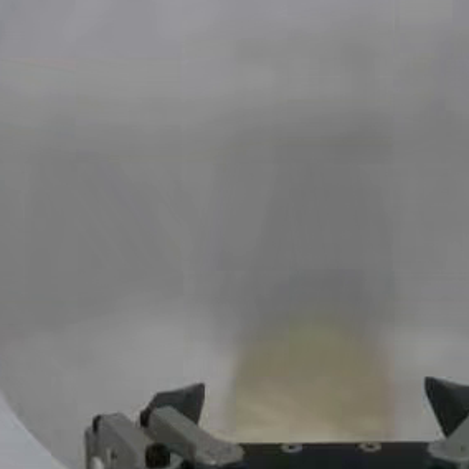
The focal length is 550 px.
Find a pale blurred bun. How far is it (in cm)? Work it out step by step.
Position in the image: (314, 380)
Endpoints: (235, 381), (388, 381)
Apparent size = 388 − 235 = 153 px
True size ≈ 7.7 cm
Distance from the camera = focal length × true size / apparent size = 550 × 7.7 / 153 = 27.7 cm
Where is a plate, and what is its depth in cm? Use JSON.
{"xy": [93, 169], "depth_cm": 25.1}
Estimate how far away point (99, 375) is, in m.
0.258
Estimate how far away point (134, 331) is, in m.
0.259
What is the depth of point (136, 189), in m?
0.255
